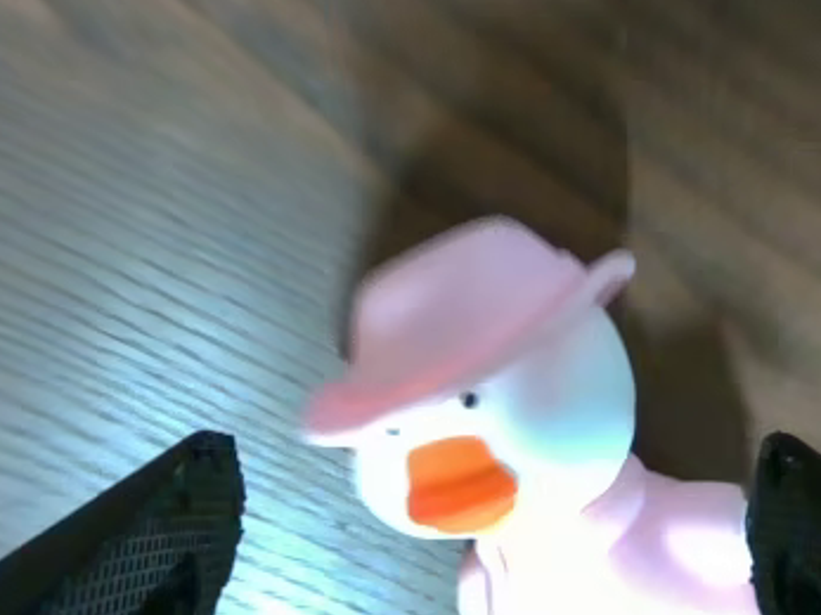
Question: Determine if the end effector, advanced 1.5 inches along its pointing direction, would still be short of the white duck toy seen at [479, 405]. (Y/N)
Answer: N.

